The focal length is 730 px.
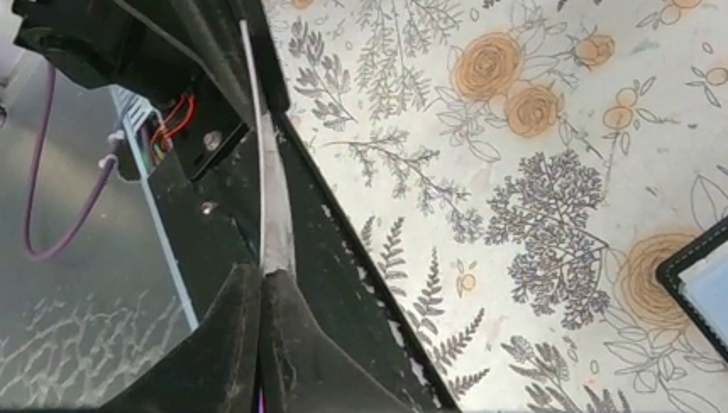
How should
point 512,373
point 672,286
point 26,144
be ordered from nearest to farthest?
point 672,286 < point 512,373 < point 26,144

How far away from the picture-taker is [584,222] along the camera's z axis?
342 millimetres

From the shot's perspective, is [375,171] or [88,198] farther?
[88,198]

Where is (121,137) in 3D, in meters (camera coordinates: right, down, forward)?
(-0.211, -0.059, 0.611)

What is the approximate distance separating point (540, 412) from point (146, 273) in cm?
31.3

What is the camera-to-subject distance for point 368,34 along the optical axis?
1.516ft

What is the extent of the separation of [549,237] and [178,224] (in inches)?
10.94

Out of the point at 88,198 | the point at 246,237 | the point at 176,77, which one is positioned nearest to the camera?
the point at 246,237

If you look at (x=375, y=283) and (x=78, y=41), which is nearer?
(x=375, y=283)

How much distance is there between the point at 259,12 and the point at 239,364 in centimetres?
10.4

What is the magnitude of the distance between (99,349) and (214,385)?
0.50 meters

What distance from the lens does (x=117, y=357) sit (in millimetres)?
521

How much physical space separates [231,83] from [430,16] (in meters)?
0.28

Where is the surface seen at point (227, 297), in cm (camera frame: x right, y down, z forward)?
(-2.2, 1.5, 11.7)

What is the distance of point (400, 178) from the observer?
413 mm

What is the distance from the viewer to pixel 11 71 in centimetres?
81.6

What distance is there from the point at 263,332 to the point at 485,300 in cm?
26.7

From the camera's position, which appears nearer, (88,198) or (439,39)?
(439,39)

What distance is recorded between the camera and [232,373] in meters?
0.09

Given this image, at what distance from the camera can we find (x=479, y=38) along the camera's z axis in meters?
0.41

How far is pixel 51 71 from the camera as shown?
28.67 inches

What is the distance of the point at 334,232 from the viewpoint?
1.408ft

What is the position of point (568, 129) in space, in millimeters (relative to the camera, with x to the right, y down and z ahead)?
(94, -37, 359)
